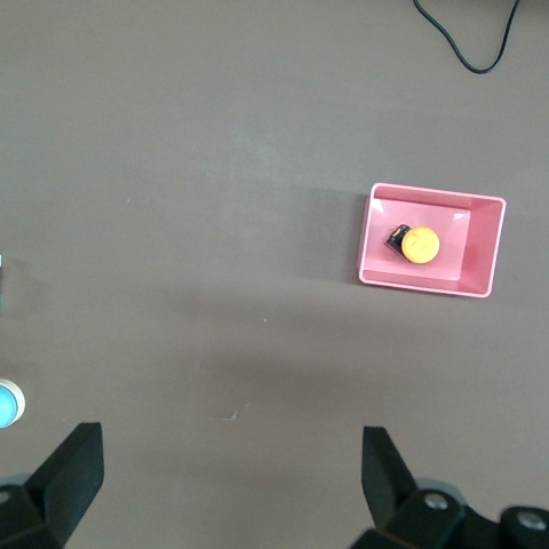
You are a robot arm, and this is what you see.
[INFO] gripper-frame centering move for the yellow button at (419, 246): right 6.9 inches / up 2.2 inches
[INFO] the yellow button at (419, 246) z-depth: 18.4 inches
